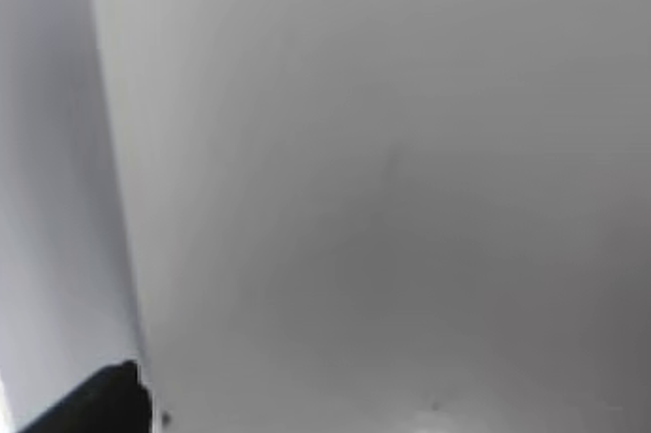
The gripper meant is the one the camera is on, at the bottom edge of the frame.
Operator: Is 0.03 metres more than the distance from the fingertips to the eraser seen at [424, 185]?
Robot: no
